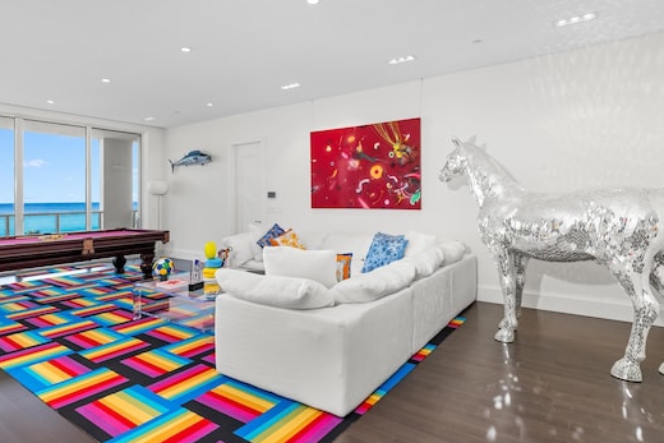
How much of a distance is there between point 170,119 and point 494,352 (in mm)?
6549

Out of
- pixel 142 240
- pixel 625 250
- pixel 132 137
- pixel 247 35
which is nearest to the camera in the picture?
pixel 625 250

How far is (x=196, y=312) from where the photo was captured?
3.81 metres

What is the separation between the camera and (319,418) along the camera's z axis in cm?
217

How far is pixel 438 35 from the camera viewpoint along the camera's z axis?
3652 millimetres

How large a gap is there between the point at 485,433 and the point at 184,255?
268 inches

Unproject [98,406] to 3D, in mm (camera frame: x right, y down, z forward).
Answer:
(-1336, 1056, 2225)

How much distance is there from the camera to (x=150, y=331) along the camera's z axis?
3.50m

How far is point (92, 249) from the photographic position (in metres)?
4.87

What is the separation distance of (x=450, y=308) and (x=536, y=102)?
239 cm

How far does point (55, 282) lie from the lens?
5.33 metres

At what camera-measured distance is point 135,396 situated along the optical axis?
235cm

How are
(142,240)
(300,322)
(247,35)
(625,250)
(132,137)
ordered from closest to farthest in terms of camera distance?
(300,322) < (625,250) < (247,35) < (142,240) < (132,137)

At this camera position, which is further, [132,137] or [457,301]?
[132,137]

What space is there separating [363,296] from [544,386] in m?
1.29

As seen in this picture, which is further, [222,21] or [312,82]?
[312,82]

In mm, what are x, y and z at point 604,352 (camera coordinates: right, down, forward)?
(2057, 993, 3239)

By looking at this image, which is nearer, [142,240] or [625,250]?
[625,250]

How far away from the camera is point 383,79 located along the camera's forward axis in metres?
4.99

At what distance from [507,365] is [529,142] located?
2531 mm

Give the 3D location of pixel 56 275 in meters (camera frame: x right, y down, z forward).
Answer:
(-4.24, 0.82, 5.85)

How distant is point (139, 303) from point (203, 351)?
1.23 metres

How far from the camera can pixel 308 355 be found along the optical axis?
223 cm
